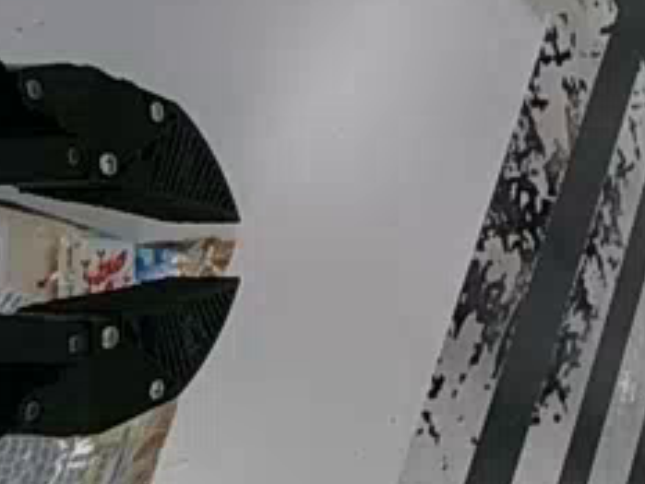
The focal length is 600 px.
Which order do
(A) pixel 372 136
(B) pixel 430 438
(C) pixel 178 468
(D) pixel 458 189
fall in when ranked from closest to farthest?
1. (C) pixel 178 468
2. (A) pixel 372 136
3. (D) pixel 458 189
4. (B) pixel 430 438

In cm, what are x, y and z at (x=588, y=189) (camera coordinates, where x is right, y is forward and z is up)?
(105.3, 225.4, 21.0)

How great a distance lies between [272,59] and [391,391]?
0.907ft

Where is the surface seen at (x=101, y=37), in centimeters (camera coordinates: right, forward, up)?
(-10.9, 32.2, 10.3)

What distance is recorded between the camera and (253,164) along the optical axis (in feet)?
1.269

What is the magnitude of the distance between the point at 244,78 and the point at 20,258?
0.173m

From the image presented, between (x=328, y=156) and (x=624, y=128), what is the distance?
2.398m

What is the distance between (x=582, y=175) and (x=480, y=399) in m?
0.960

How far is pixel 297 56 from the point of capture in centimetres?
39.8

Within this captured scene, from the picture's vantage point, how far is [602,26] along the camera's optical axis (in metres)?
2.159

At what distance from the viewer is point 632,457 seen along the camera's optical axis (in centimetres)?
295.2

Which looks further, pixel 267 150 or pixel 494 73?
pixel 494 73

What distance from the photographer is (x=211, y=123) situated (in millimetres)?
366

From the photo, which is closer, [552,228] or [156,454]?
[156,454]

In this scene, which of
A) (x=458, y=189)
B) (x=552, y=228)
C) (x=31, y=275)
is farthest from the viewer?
(x=552, y=228)

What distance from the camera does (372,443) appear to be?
0.488m

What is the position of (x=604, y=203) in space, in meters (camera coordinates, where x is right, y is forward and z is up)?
(1.174, 2.354, 0.163)

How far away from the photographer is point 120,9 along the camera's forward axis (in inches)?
12.85

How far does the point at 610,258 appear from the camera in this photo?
8.076ft

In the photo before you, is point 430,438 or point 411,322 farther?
point 430,438

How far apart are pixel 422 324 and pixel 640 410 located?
9.960 feet

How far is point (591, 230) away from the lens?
2308 millimetres

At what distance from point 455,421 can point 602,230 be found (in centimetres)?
110.4
